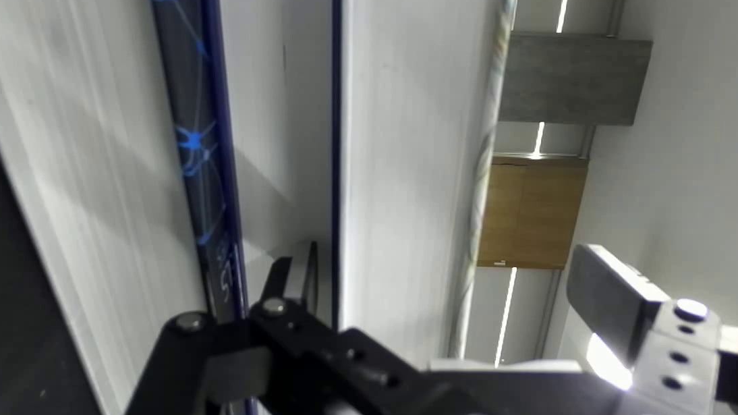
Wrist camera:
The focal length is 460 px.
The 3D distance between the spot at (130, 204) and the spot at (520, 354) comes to 535.4 centimeters.
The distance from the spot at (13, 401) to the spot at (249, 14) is 11.8 centimeters.
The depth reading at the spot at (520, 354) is 496.9 centimeters.
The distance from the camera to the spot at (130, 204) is 12.1 centimeters.
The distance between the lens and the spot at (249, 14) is 11.5 centimeters.
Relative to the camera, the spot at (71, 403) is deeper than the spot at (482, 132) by 2.8 centimeters.
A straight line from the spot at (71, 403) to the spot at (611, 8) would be 456.3 centimeters long.
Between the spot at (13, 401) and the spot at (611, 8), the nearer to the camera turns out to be the spot at (13, 401).
